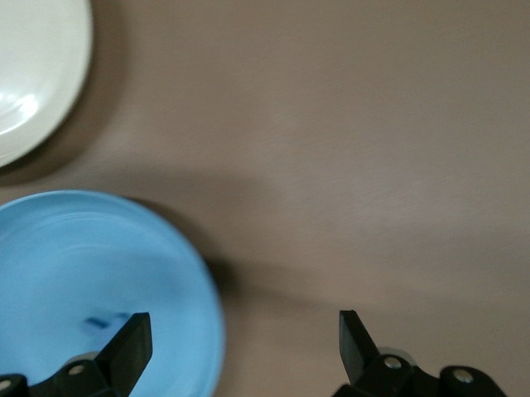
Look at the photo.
Left or right: where is the blue plate at (89, 260) relative to the jaws? Left.
How far is it, along the gripper's heading, from the fingertips to the blue plate at (89, 260)? No need to be exact. 70 mm.
